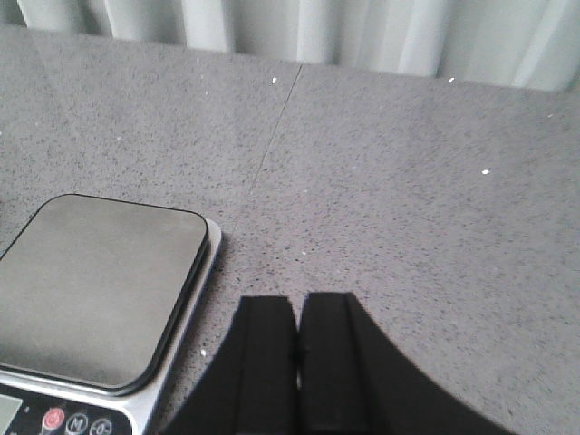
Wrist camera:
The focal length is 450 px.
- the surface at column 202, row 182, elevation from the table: 0.000 metres
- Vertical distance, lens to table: 0.295 metres
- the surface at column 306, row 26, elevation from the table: 0.047 metres
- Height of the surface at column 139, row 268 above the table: 0.036 metres
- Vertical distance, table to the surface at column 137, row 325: 0.035 metres
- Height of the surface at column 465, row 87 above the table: 0.000 metres
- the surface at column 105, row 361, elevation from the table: 0.035 metres
